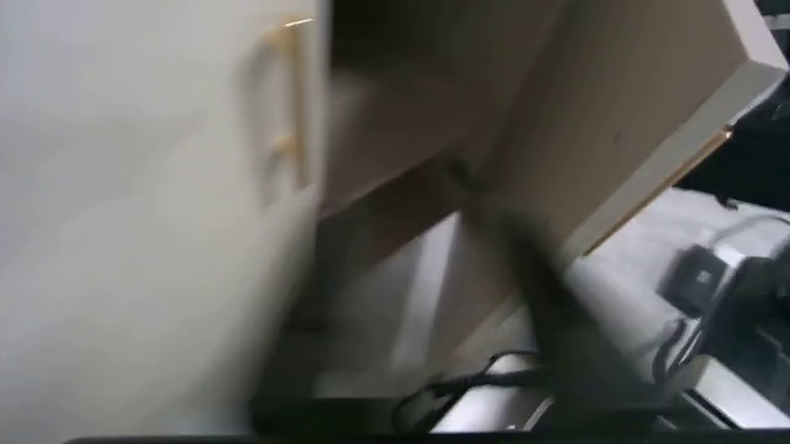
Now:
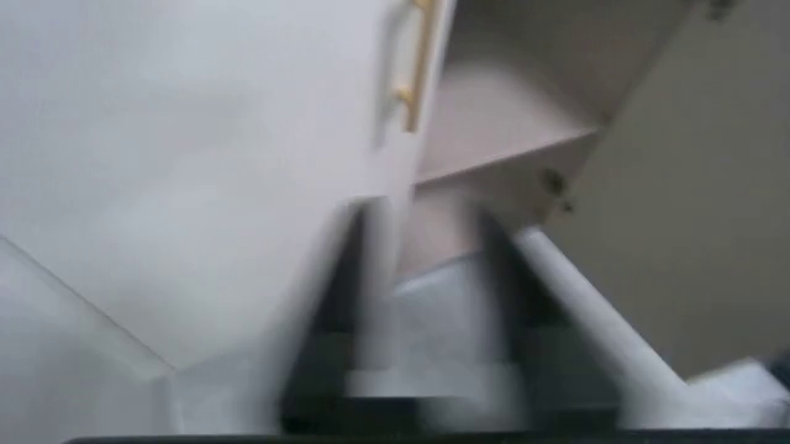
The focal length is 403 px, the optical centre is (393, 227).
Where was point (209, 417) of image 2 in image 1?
out of view
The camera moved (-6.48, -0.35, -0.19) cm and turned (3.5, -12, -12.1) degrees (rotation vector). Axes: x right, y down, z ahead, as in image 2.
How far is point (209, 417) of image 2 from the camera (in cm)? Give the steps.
In image 1: out of view, so can't triangulate
Depth by eye ~ 57.2 cm
